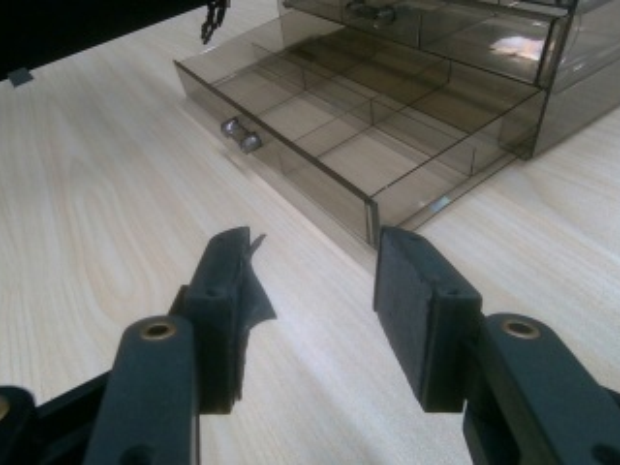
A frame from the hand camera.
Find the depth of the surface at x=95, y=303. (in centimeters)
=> 19.3 cm
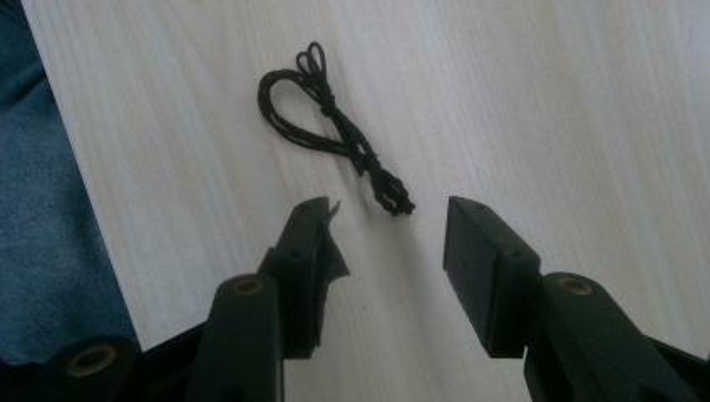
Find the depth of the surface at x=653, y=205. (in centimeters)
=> 14.4 cm
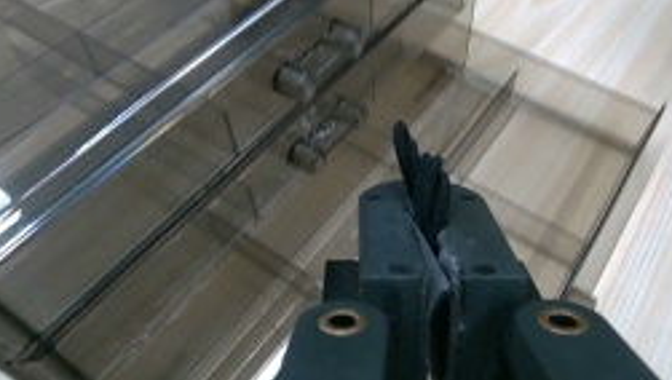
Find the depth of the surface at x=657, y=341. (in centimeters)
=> 21.1 cm
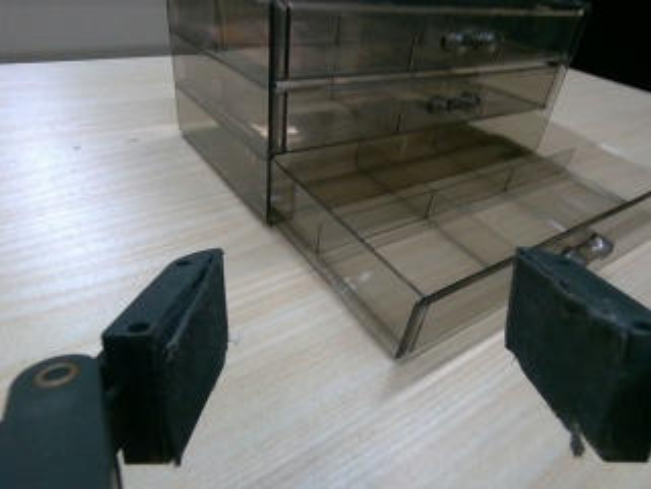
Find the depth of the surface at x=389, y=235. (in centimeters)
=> 23.4 cm
